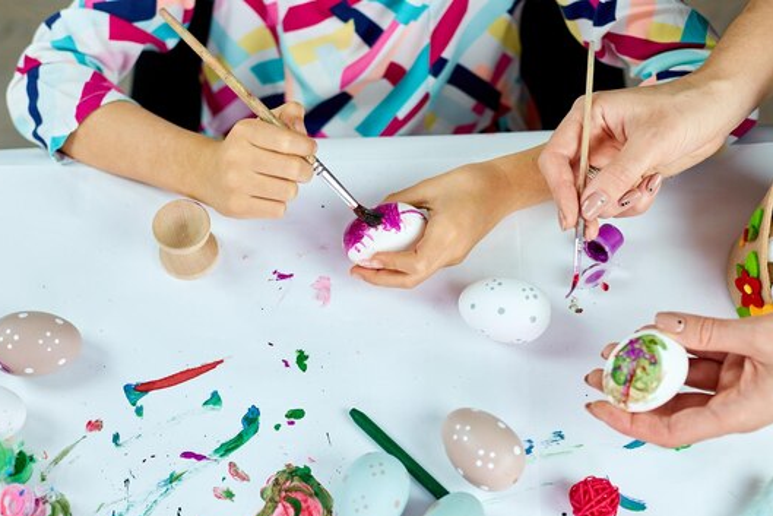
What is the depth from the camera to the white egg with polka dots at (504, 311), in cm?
75.0
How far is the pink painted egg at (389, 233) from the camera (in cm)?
76.0
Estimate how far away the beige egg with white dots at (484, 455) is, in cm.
69.8
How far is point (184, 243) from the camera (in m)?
0.77
